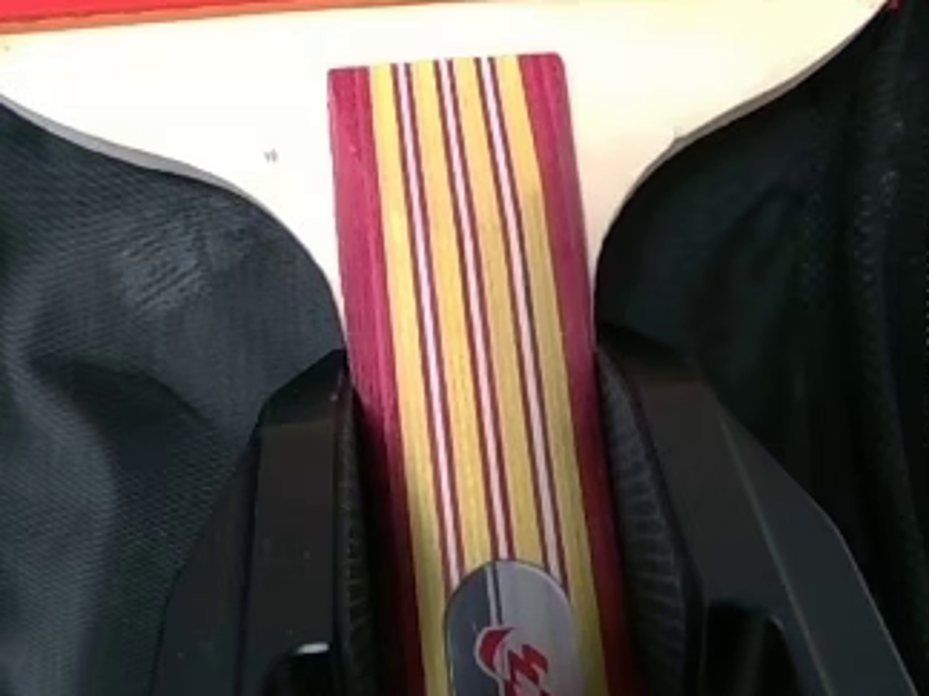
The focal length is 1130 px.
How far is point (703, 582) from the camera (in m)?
0.082
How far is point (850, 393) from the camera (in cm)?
13.3
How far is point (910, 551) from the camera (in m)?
0.129
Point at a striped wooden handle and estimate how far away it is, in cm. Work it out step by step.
Position in the image: (477, 339)
Opposite edges: (371, 432), (593, 410)
Span in the image = √((593 - 371)² + (432 - 410)²) = 223 px
Real span ≈ 2.1 cm
Depth = focal length · real span / span in the image = 1130 · 2.1 / 223 = 10.6 cm
